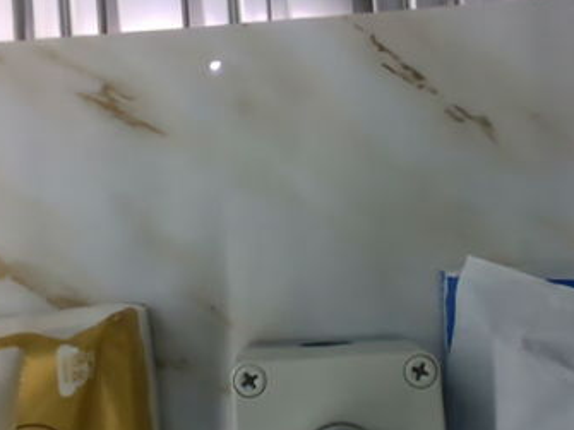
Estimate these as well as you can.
how much further is the surface at (x=220, y=36) than the crinkled gold foil packet at (x=29, y=413) from the cam
Measure in m. A rough figure will do. Leave out the unit.

0.08

So how far away from us is the surface at (x=360, y=161) in this picture? Measure in m. A rough figure will do. Leave out the unit.

0.36

How far from the camera would you say the surface at (x=129, y=218) is? Measure in m. A rough figure will do. Leave out the unit.

0.36

Is the surface at (x=71, y=309) nearer than 0.7 m to the camera or not?

Yes

Q: distance between the crinkled gold foil packet at (x=29, y=413) and the surface at (x=338, y=77)? Measure in m. A rough figure will do. Leave out the unit.

0.20

